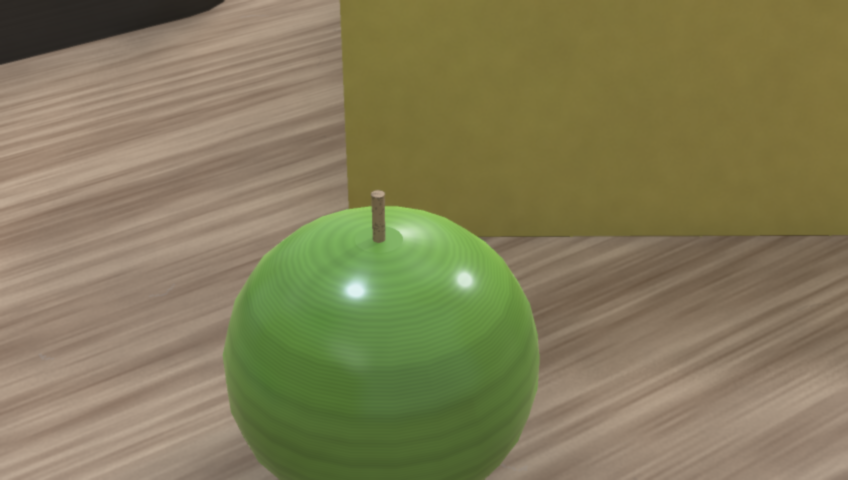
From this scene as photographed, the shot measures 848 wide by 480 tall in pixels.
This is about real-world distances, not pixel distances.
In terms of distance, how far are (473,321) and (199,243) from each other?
13.4cm

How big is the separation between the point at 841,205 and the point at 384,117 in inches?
5.07

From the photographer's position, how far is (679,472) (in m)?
0.255

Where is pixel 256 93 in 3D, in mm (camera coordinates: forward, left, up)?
(405, 58, 50)

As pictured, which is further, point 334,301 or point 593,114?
point 593,114

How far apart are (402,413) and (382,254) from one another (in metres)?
0.030

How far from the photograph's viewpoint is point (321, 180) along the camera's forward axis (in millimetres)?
357

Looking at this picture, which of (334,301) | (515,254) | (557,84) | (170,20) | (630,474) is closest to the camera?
(334,301)

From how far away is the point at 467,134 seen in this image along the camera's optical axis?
1.023ft

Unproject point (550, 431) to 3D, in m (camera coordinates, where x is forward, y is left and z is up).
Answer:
(0.266, -0.029, -0.043)

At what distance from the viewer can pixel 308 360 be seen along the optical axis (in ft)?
0.695

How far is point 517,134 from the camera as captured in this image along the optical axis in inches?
12.28

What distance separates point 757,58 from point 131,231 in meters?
0.177

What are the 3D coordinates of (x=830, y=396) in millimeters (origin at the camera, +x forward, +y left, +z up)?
(276, -95, -37)

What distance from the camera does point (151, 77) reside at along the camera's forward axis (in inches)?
16.33

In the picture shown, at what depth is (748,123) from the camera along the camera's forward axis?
310 mm

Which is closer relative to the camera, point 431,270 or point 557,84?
point 431,270

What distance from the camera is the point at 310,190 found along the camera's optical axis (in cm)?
35.2

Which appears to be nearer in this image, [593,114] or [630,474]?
[630,474]

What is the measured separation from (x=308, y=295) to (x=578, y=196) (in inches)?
4.95

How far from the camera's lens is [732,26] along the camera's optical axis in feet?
0.968

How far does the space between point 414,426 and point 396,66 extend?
0.389ft

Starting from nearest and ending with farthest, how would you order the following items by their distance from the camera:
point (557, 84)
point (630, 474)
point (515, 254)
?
point (630, 474)
point (557, 84)
point (515, 254)
